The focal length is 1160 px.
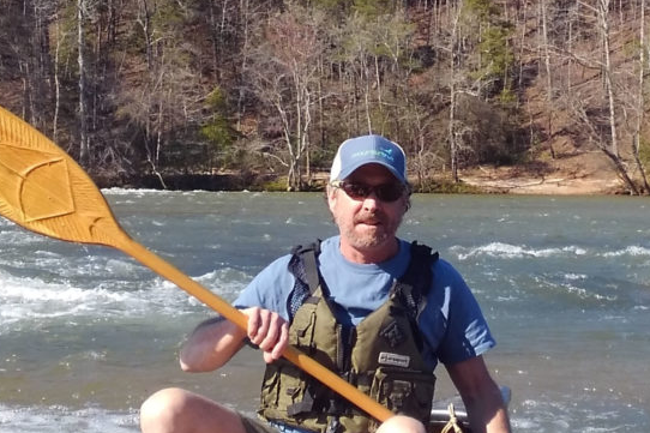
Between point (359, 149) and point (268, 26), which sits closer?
point (359, 149)

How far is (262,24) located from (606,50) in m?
12.4

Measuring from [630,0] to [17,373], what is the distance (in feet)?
124

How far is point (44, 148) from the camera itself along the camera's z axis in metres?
3.35

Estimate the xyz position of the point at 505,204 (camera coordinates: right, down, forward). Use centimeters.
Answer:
(381, -25, 2504)

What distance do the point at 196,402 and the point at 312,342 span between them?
1.16 ft

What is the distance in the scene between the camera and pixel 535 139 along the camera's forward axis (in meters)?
35.1

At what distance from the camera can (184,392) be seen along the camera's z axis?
278cm

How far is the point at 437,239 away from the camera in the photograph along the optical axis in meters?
16.2

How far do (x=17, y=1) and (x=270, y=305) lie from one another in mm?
38325

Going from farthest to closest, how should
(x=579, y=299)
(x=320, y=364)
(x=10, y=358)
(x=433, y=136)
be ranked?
1. (x=433, y=136)
2. (x=579, y=299)
3. (x=10, y=358)
4. (x=320, y=364)

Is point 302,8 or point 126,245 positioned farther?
point 302,8

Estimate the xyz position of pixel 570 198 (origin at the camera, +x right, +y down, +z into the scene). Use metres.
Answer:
(5.73, -0.41, 27.80)

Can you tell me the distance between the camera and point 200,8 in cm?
4034

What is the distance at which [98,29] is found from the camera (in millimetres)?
38760

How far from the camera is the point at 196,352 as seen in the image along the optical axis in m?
2.87

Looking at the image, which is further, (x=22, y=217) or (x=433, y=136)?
(x=433, y=136)

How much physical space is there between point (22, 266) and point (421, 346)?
959 cm

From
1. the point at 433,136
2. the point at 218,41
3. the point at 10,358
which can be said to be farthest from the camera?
the point at 218,41

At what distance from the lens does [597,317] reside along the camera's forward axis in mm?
9478

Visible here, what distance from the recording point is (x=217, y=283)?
1119cm

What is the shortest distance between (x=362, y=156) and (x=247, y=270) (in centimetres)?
956

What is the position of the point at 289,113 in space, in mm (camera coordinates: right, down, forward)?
(-1099, -3168, 36043)
